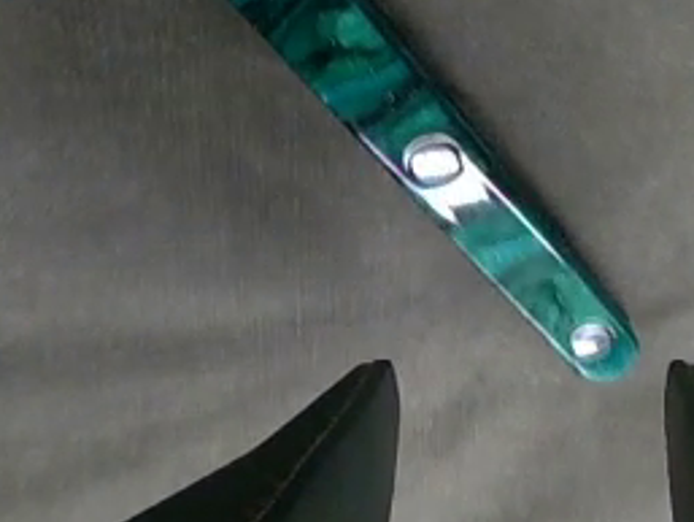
**Question:** Estimate the real-world distance between the surface at 498,347 and the surface at 441,196.
**Answer:** 3.5 cm

**Question:** How much distance separates the camera from the surface at 17,60?
**Answer:** 13.4 cm

**Question:** I'd like to know the distance between the surface at 374,128 and the surface at 179,31.
**Answer:** 2.6 cm

**Question:** Estimate how far from the lens the surface at 498,347 is.
**Answer:** 16.9 cm

**Question:** What is the distance between the surface at 174,77 and the surface at 193,74, measured point to point?
**Answer:** 0.2 cm

**Question:** what is distance of the surface at 179,31 to the camera
**Answer:** 13.2 cm

**Question:** How far away from the viewer does the surface at 174,77 sit?
**Answer:** 13.6 cm

**Question:** Work out how far the surface at 441,196 is from the camera's viewpoint.
**Answer:** 14.5 cm

